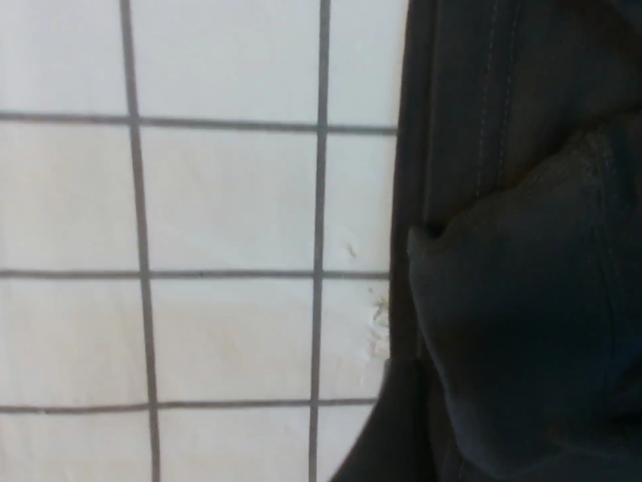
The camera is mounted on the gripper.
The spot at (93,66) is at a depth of 152 mm.
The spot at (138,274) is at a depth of 169 mm.
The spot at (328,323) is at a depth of 177 mm.
